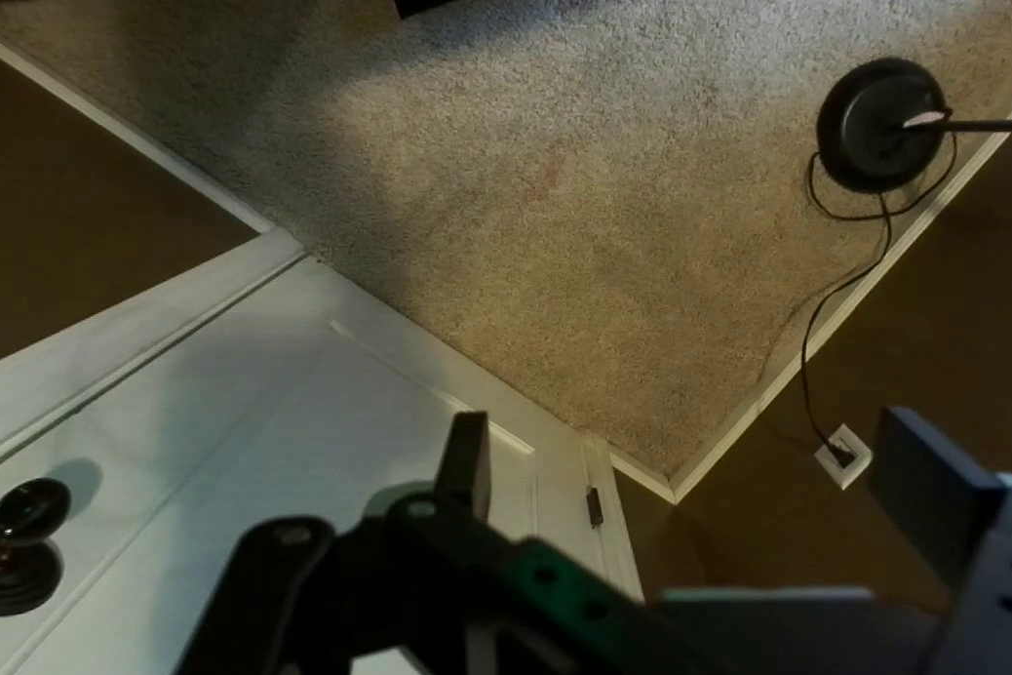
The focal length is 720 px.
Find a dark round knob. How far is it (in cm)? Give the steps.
Location: (29, 513)
Opposite edges: (8, 492), (51, 534)
Span in the image = sqrt((51 - 8)^2 + (534 - 492)^2) = 60 px
Actual span: about 3.4 cm
Distance = focal length * actual span / span in the image = 720 * 3.4 / 60 = 40.8 cm
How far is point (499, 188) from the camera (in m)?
1.243
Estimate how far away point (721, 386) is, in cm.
138.1
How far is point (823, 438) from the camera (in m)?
1.147
